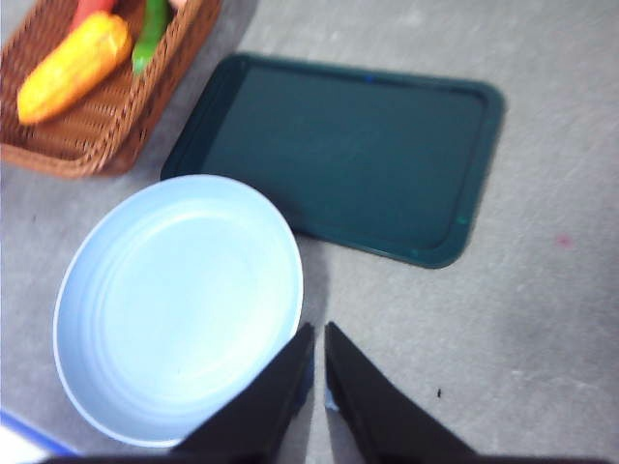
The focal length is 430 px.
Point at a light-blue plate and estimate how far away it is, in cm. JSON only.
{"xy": [175, 304], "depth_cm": 34.6}
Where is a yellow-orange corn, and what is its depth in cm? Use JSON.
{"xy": [73, 66], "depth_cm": 41.4}
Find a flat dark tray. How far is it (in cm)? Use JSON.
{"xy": [348, 156], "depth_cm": 35.9}
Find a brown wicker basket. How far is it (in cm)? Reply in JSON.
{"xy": [58, 145], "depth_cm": 43.4}
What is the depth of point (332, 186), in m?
0.35
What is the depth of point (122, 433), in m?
0.27
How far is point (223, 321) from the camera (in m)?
0.33
